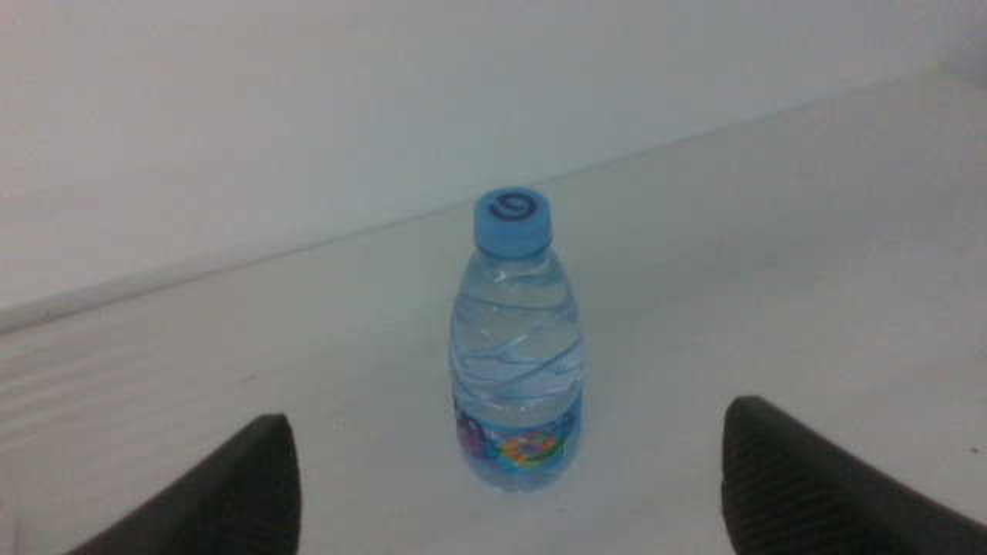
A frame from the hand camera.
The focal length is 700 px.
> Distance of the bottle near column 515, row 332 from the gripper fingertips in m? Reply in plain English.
I'd put it at 0.182 m.
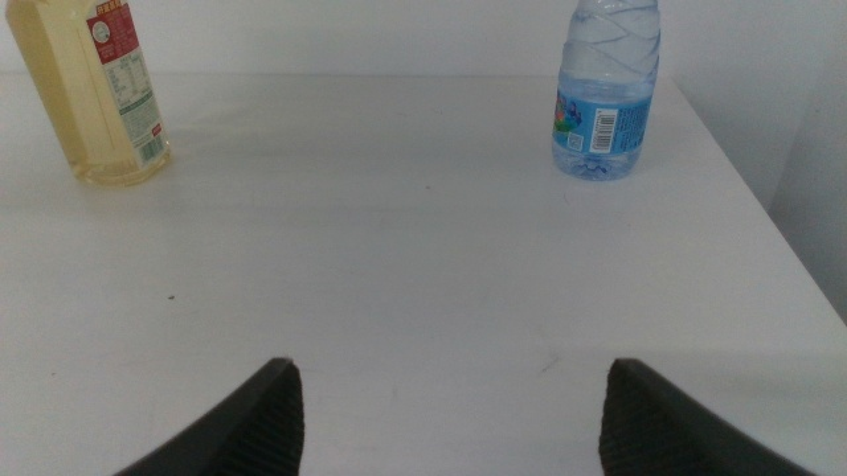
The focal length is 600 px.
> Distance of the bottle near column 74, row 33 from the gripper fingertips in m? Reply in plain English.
I'd put it at 0.377 m.
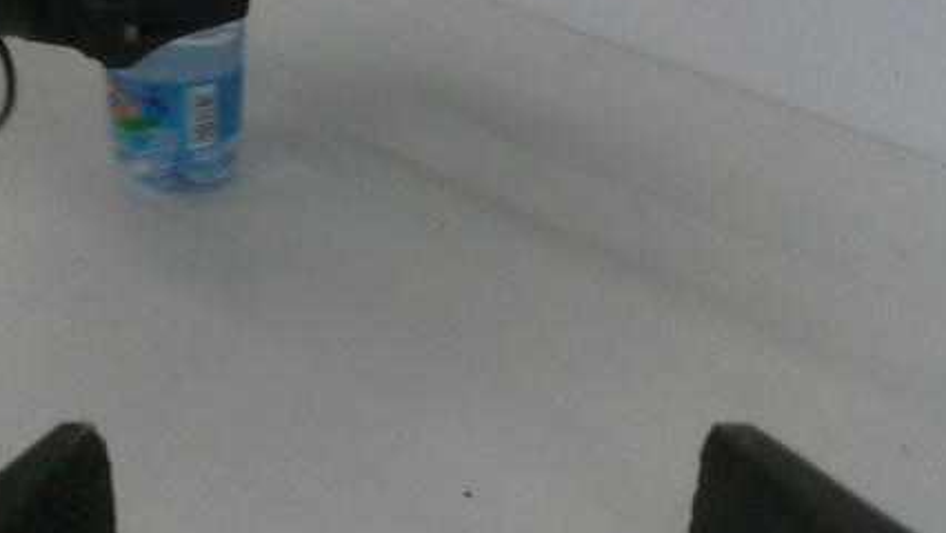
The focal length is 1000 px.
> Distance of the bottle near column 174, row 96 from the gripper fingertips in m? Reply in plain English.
I'd put it at 0.376 m.
